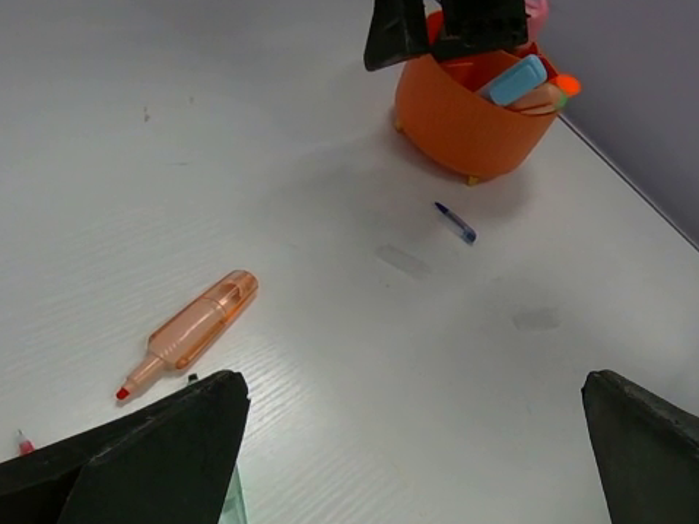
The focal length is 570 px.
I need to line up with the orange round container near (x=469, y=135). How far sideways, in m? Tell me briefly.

Just about 0.036 m to the right.

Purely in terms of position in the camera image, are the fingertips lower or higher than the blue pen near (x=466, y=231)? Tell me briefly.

The fingertips are lower in the camera image.

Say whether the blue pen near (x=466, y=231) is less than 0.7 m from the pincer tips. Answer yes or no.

Yes.

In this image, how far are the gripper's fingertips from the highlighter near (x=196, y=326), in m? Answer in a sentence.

The gap is 0.244 m.

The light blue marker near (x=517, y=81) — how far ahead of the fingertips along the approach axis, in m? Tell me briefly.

Around 0.365 m forward.

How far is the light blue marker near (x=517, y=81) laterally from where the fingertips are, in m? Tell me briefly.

Around 0.074 m to the right.

